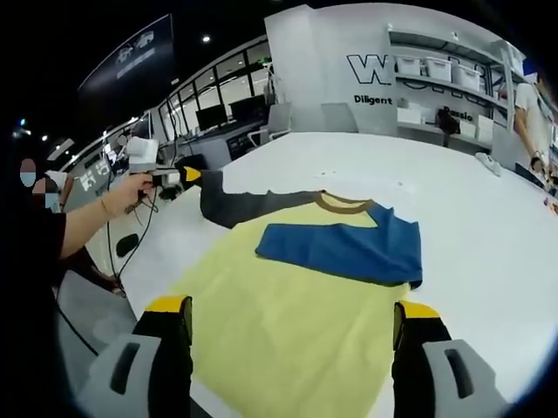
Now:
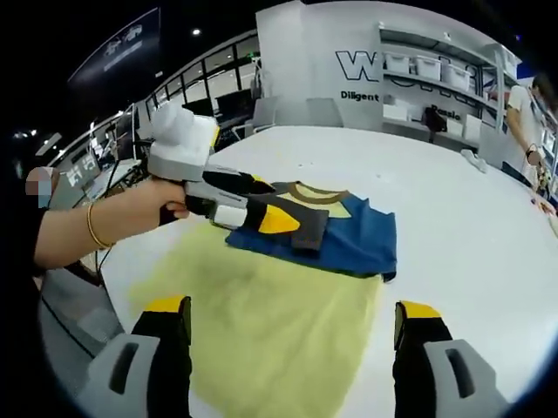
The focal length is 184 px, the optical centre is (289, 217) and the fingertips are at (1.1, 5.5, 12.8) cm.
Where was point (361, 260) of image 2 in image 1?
[389, 269]
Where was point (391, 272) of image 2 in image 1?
[418, 280]
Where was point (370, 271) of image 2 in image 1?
[398, 279]
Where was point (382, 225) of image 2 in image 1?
[407, 235]
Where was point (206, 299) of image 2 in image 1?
[235, 308]
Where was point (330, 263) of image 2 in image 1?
[359, 272]
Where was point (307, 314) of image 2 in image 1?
[338, 323]
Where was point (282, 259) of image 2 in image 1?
[311, 269]
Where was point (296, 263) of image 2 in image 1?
[326, 273]
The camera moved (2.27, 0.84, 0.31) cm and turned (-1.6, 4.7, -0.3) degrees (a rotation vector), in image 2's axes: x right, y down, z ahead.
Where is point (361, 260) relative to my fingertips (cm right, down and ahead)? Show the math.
Match in image 1: (389, 269)
Lens distortion: too large to triangulate
Depth: about 24.2 cm
Right of the camera: about 10.2 cm
Down from the camera: about 6.1 cm
Offset = (right, down, depth) - fingertips = (10.2, 6.1, 24.2) - (1.1, 5.5, 12.8) = (9.1, 0.6, 11.4) cm
Between the fingers? no
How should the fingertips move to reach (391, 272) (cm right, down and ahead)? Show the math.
Match in image 1: (418, 280)
Lens distortion: too large to triangulate
Depth: about 20.8 cm
Right of the camera: about 13.5 cm
Down from the camera: about 7.2 cm
Offset = (right, down, depth) - fingertips = (13.5, 7.2, 20.8) - (1.1, 5.5, 12.8) = (12.4, 1.7, 8.0) cm
Between the fingers? no
